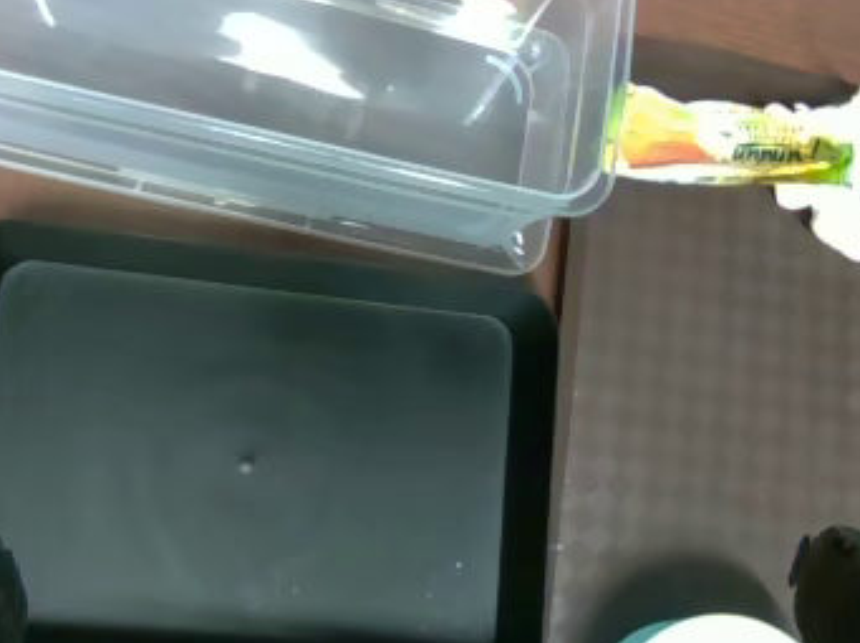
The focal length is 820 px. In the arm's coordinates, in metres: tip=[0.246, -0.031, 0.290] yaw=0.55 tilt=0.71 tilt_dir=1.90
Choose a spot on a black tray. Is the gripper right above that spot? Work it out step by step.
Black tray: at (235, 427)
Where the gripper would land: (275, 502)
Error right in the image ≈ -0.020 m
Error up in the image ≈ 0.033 m
Image right, in the arm's axes = (cos(yaw), sin(yaw)) = (cos(0.55), sin(0.55)) = (0.853, 0.523)
Image up, in the arm's axes = (-sin(yaw), cos(yaw)) = (-0.523, 0.853)
Move = error right × image right + error up × image up = -0.020 × (0.853, 0.523) + 0.033 × (-0.523, 0.853) = (-0.034, 0.018) m
Target = tip + move = (0.246, -0.031) + (-0.034, 0.018) = (0.212, -0.013) m
Length of the move = √((-0.034)² + 0.018²) = 0.038 m
Lined up (within 0.02 m)? 0.038 ≥ 0.02, so no
